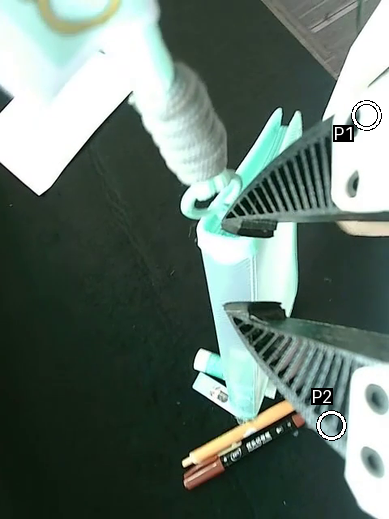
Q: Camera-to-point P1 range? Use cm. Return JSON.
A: {"estimate_cm": 7.4}
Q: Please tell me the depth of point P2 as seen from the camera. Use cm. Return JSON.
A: {"estimate_cm": 8.4}
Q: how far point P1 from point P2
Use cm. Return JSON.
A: {"estimate_cm": 6.8}
